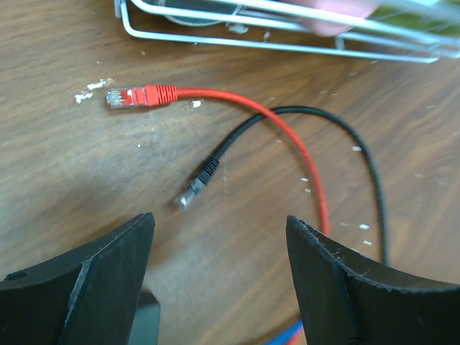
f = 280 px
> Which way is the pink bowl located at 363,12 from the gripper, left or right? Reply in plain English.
Relative to the end effector, the pink bowl located at 363,12 falls on the right.
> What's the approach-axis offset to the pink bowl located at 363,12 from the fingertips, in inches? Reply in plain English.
Projected onto the approach axis, the distance from the fingertips to the pink bowl located at 363,12 comes to 4.3 inches.
